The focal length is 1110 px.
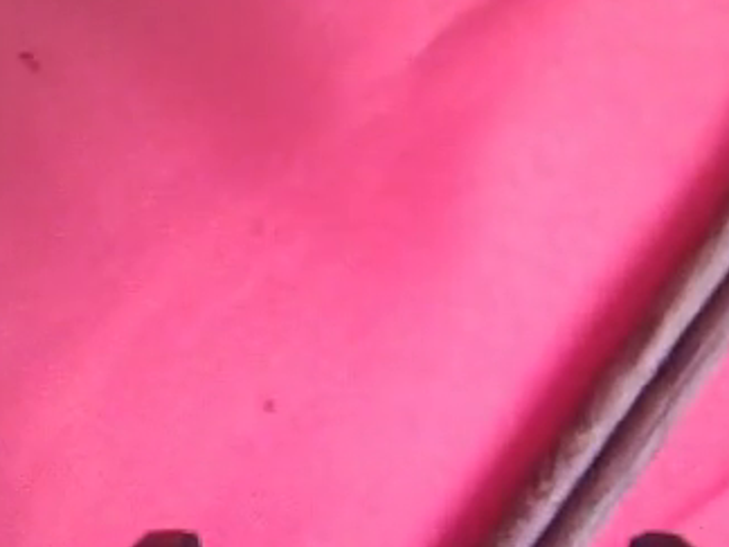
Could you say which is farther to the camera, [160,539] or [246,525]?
[246,525]

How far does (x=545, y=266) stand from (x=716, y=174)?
27 millimetres

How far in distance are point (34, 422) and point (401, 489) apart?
0.06m

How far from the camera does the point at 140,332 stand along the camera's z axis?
16.6cm

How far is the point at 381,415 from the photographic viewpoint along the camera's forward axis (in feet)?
0.53

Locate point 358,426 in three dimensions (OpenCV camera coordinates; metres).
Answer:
(-0.001, 0.023, 0.163)

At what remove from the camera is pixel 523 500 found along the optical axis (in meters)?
0.16

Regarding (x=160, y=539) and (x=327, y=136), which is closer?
(x=160, y=539)

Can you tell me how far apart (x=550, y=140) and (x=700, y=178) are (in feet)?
0.07

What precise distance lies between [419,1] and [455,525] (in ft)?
0.25

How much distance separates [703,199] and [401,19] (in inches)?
1.97

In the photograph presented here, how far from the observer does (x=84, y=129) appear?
0.17 m

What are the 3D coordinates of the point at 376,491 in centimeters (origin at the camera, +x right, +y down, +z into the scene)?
(0.2, 3.2, 16.3)

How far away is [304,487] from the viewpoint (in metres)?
0.16

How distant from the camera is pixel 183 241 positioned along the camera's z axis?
0.542 feet

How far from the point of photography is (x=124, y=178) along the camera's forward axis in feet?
0.54

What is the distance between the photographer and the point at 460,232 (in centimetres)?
16.0

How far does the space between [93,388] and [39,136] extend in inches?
1.50

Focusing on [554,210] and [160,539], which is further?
[554,210]

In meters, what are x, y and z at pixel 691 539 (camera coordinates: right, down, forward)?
(0.047, 0.038, 0.158)

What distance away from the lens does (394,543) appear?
163mm
